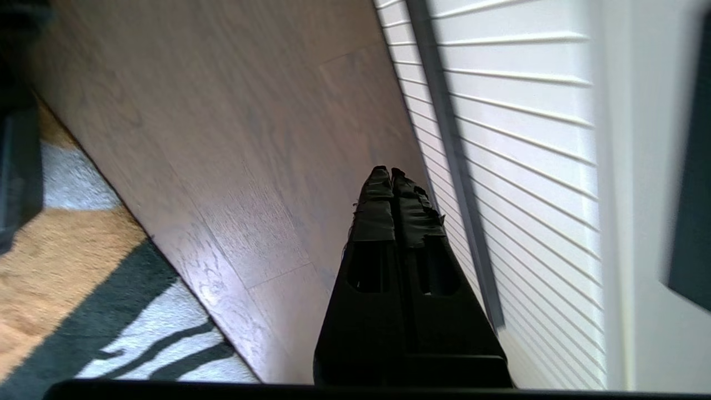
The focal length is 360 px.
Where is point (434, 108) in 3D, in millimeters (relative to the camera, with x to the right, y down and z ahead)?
(73, -87, 333)

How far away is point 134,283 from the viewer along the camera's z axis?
0.610 metres

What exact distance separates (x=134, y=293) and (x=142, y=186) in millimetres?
201

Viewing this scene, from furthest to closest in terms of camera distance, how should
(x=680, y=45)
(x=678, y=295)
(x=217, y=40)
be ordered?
(x=217, y=40) → (x=678, y=295) → (x=680, y=45)

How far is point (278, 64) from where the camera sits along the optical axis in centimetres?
52.6

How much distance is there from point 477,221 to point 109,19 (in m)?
0.531

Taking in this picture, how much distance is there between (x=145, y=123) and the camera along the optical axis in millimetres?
519

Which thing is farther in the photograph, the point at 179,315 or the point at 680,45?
the point at 179,315

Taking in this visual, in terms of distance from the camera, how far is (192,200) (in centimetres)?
57.7

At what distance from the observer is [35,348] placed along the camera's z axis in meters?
0.618

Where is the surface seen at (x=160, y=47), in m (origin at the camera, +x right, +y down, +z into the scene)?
(-0.272, -0.212, 0.487)

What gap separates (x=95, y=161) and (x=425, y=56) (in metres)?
0.504

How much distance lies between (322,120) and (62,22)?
36.1 centimetres

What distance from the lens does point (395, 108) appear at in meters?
0.588

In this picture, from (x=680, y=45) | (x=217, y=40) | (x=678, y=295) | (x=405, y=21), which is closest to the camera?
(x=680, y=45)

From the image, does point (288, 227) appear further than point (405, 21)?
Yes

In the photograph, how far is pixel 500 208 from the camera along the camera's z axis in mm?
317

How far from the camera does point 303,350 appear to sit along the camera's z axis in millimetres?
744

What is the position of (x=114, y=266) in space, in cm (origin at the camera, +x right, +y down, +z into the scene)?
(-40.8, 11.1, 59.2)

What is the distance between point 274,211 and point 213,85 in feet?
0.722

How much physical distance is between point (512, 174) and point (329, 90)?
14.16 inches

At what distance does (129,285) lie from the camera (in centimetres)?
61.0

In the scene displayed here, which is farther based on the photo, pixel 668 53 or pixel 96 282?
pixel 96 282
